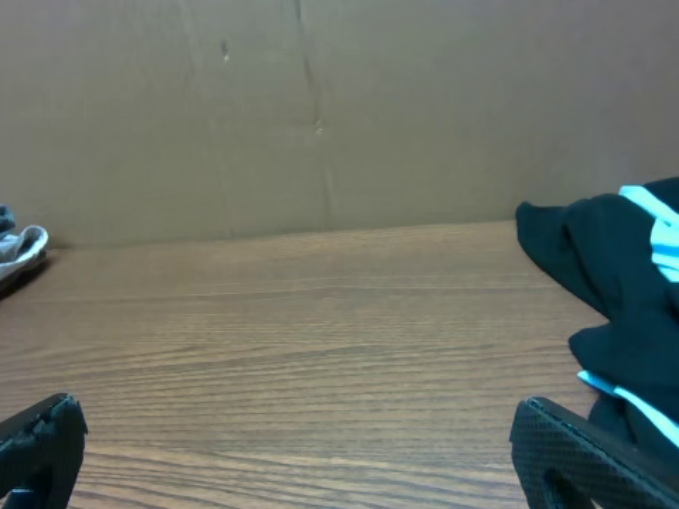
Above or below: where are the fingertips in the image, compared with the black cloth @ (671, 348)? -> In the image, the fingertips are below the black cloth @ (671, 348).
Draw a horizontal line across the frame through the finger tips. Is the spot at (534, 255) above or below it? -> In the frame, the spot at (534, 255) is above the finger tips.
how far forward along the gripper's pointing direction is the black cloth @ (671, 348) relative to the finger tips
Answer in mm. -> Around 183 mm forward.
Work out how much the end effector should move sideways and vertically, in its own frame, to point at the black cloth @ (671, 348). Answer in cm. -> Move 25.2 cm to the right and 11.5 cm down.
